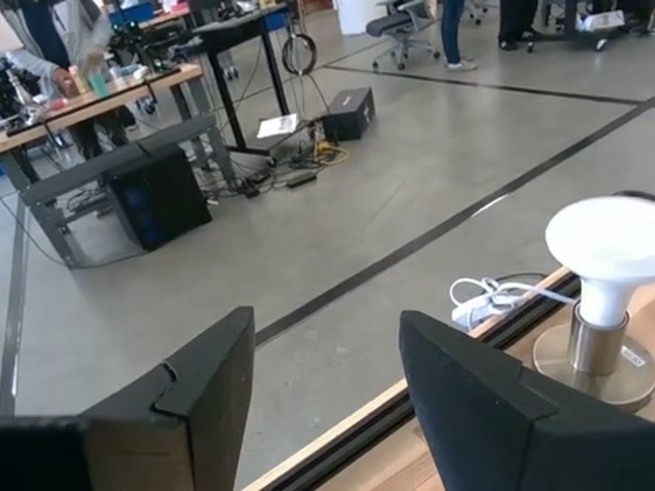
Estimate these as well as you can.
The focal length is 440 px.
Q: Estimate the camera's range to the point at (55, 160).
A: 2.77 m
Q: whether the point at (169, 326) is farther from the viewer than the point at (195, 38)
Answer yes or no.
A: no
Q: Could you work out the distance between the point at (373, 195) and the point at (313, 293)?
A: 0.83 m
